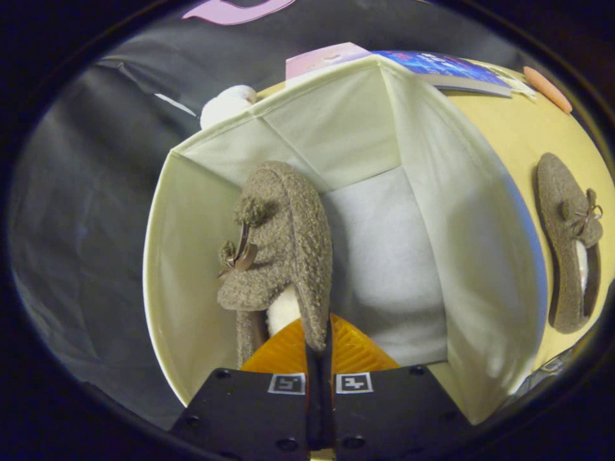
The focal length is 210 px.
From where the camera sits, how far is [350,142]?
15.7cm

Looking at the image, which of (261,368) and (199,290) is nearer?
(261,368)

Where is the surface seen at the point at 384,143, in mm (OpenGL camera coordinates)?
(66, 89, -162)

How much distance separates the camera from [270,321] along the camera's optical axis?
5.06 inches

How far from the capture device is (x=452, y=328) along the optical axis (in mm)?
129

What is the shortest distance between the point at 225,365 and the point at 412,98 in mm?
262

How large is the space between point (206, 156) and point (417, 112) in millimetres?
165

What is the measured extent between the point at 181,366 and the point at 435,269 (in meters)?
0.24

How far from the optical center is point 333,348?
9.2 centimetres

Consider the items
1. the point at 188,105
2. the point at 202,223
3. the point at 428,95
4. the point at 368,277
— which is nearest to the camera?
the point at 428,95

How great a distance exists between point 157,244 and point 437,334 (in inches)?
10.15

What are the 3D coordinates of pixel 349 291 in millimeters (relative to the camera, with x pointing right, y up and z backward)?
(44, -75, -211)

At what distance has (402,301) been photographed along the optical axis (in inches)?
7.11

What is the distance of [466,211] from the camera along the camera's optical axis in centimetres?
8.5

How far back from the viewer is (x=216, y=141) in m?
0.14

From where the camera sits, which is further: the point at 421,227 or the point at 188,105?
the point at 188,105

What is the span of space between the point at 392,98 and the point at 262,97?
495 millimetres

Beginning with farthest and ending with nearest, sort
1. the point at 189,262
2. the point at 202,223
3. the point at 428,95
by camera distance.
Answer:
the point at 202,223, the point at 189,262, the point at 428,95

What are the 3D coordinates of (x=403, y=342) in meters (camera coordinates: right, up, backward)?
(0.097, -0.131, -0.168)

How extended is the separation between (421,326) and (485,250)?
13.7cm

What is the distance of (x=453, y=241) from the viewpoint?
0.11 meters

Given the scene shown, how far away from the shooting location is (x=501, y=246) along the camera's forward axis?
57mm
